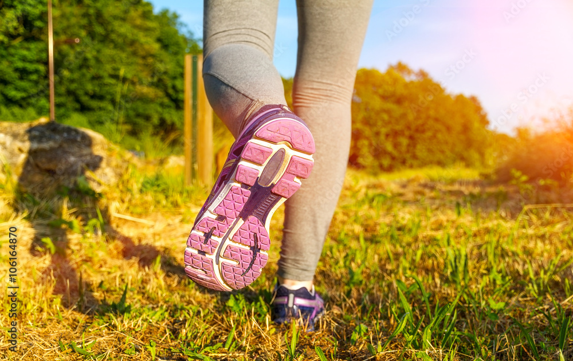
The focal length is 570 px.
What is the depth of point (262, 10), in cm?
198.9
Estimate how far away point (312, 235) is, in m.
2.15
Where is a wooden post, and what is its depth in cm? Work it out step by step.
Location: (188, 118)
Endpoints: (187, 54), (188, 184)
Size in the image = sqrt((188 - 187)^2 + (184 - 54)^2) = 130 px
Actual size: about 100.0 cm
Distance = focal length * actual size / size in the image = 570 * 100.0 / 130 = 438.5 cm
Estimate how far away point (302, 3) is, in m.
2.11
